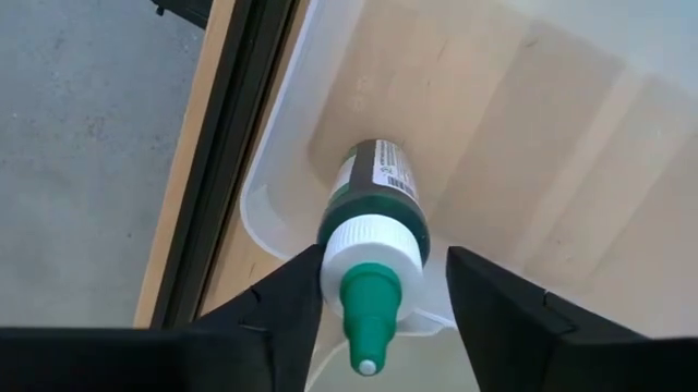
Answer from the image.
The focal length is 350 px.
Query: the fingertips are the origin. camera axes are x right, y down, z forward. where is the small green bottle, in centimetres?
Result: (-0.5, -1.1, -2.4)
